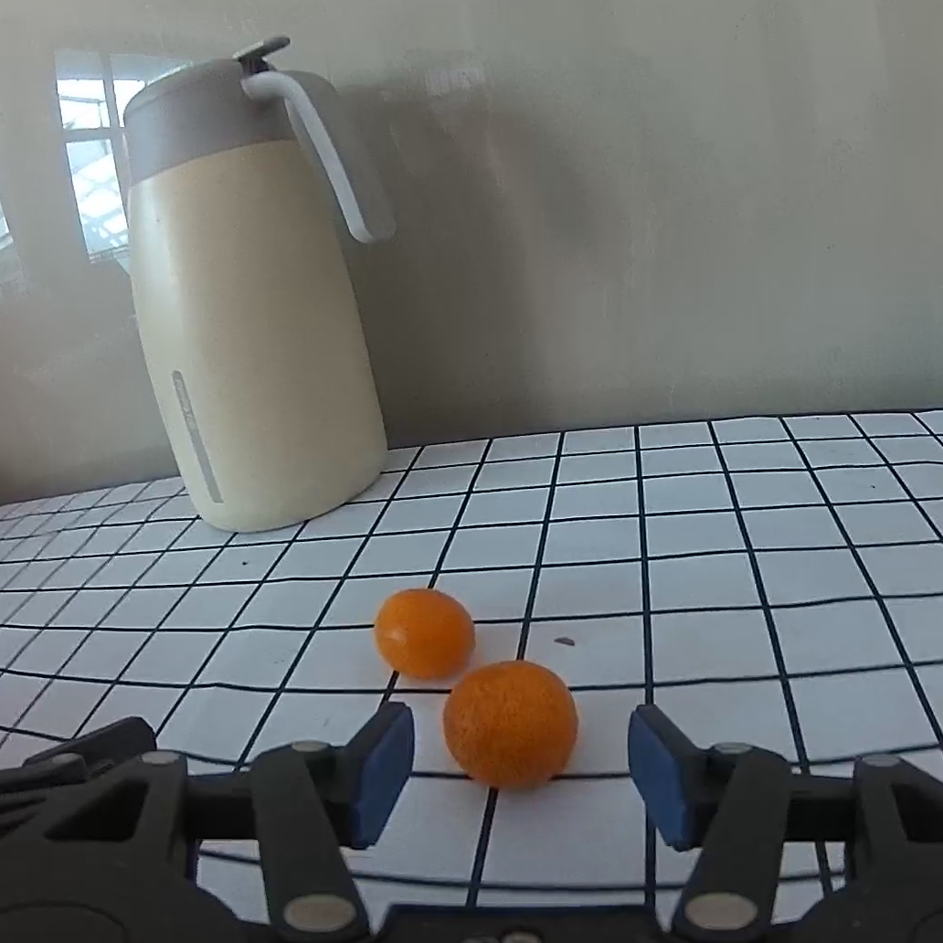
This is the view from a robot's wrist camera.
[request] Suppose someone stood far beyond both objects, looking straight back toward the camera. Which would be nearer to them, the small orange at <511, 722> or the cream thermos jug at <242, 289>?
[reply] the cream thermos jug
[request] If you edit the photo so the small orange at <511, 722> and the cream thermos jug at <242, 289> trade places, would the small orange at <511, 722> then be on the left or right of the cream thermos jug at <242, 289>?
[reply] left
[request] If this were one lens of a stereo pair, which would show the smaller disparity between left and right images: the cream thermos jug at <242, 289> or the small orange at <511, 722>?
[reply] the cream thermos jug
[request] If objects are stored in an array ordered by image column, with index 0 at the left, which gets index 0: the small orange at <511, 722> or the cream thermos jug at <242, 289>?
[reply] the cream thermos jug
